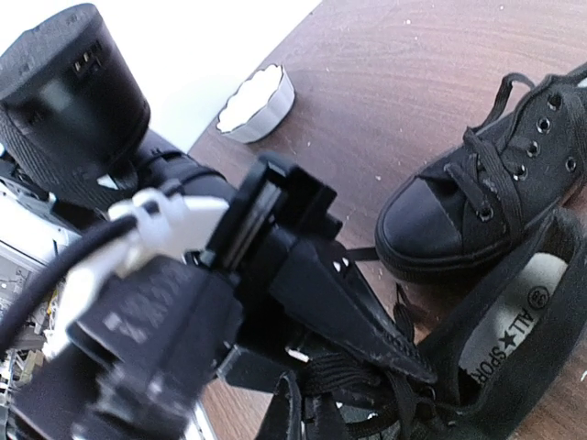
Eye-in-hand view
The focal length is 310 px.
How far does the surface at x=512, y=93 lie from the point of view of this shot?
21.4 centimeters.

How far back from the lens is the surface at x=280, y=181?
I'd say 10.9 centimeters.

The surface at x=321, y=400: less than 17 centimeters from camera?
yep

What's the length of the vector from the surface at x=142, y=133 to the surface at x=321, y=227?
About 8.8 centimeters apart.

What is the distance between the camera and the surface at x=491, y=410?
Close to 10.1 centimeters.

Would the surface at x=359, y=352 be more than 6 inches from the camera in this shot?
nope

